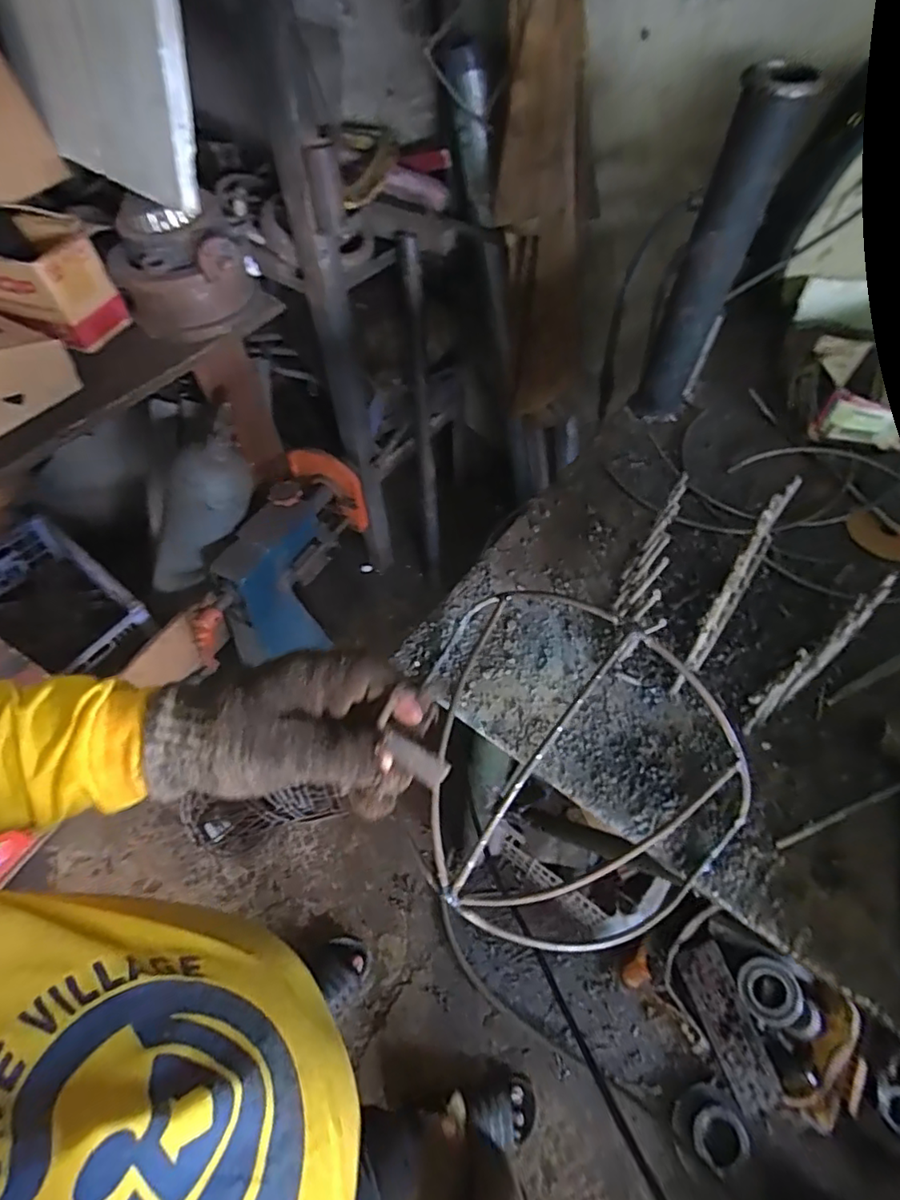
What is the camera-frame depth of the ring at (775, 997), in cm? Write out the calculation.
Opposite edges: (751, 958), (793, 1025)
True size across the view ≈ 12.5 cm
Size in pixels = √((793 - 751)² + (1025 - 958)²) = 79 px
Focal length ≈ 580 px
Distance = focal length × true size / size in pixels = 580 × 12.5 / 79 = 91.8 cm
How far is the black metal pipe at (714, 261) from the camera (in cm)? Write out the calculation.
Opposite edges: (790, 62), (638, 417)
True size across the view ≈ 35.8 cm
Size in pixels = √((790 - 638)² + (417 - 62)²) = 386 px
Distance = focal length × true size / size in pixels = 580 × 35.8 / 386 = 53.8 cm
